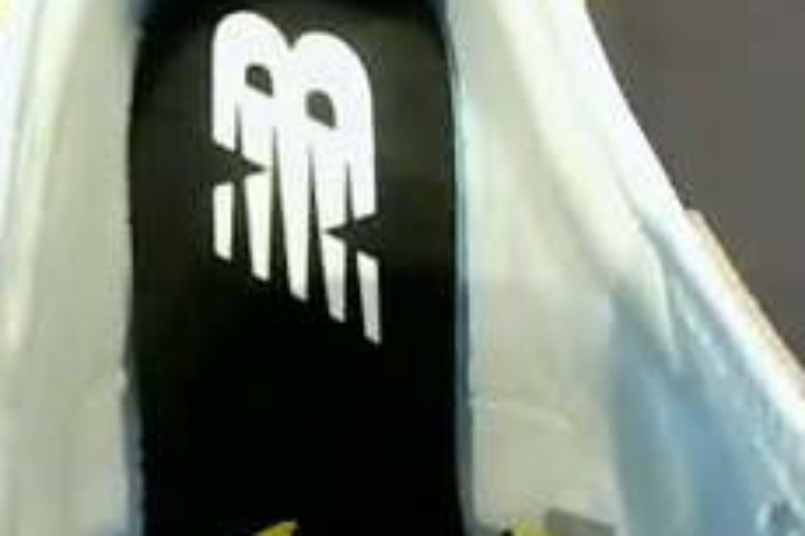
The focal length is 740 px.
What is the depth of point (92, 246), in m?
0.10
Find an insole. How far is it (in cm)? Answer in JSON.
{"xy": [292, 89], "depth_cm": 12.7}
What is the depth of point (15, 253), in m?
0.08
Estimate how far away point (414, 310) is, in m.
0.12
